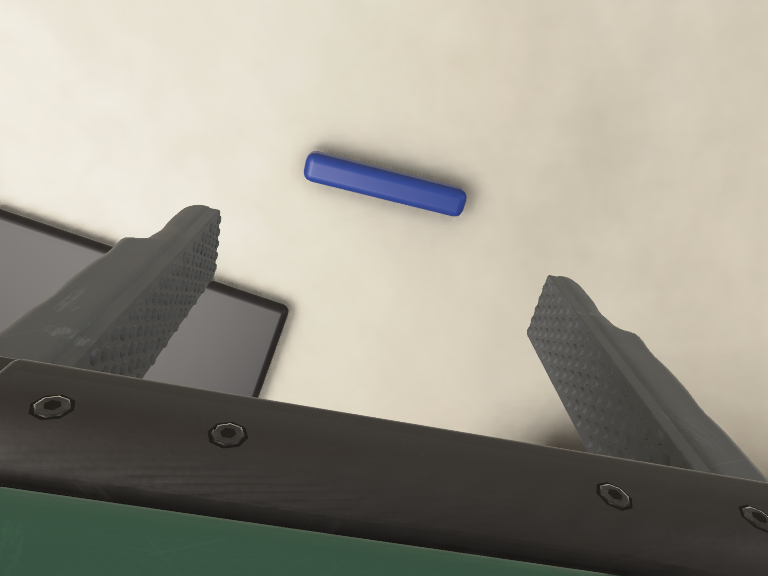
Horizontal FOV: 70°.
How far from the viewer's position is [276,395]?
0.365 meters

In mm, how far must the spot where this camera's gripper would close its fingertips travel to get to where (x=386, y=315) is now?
157

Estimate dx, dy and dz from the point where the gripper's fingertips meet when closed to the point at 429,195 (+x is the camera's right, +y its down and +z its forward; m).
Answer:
(0.025, -0.045, 0.109)

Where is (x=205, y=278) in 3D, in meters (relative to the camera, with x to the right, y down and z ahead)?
(-0.055, -0.003, 0.169)

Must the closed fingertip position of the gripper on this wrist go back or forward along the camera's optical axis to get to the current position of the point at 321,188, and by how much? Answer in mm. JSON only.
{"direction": "forward", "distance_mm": 122}

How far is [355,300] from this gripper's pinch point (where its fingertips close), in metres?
0.152

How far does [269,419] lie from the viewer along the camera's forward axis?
0.233 ft

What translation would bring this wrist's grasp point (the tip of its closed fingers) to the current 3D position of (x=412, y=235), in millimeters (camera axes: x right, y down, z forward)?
(17, -26, 134)

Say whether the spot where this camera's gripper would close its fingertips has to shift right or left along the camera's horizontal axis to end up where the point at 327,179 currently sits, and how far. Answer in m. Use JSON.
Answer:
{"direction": "left", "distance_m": 0.029}

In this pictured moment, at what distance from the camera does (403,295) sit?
1.099 feet

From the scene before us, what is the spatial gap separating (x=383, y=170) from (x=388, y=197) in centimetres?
1.5

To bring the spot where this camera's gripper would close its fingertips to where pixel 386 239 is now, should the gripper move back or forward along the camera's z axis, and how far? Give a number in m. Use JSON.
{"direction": "forward", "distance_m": 0.134}

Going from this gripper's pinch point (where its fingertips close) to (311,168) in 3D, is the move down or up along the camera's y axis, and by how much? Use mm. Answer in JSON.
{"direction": "up", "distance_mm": 59}

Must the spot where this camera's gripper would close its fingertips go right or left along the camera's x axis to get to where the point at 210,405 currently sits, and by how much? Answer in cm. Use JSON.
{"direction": "left", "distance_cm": 2.2}

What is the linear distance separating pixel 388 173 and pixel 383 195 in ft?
0.039

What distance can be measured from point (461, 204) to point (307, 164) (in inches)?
3.36

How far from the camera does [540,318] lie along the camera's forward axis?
18.5 centimetres

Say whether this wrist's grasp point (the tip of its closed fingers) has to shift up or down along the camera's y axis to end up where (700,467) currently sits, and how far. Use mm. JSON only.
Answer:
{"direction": "down", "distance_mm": 38}

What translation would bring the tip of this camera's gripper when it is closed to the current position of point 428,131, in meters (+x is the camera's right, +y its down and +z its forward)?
(0.025, -0.080, 0.109)

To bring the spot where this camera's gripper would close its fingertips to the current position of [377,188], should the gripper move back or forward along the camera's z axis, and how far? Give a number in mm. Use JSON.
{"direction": "forward", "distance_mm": 107}
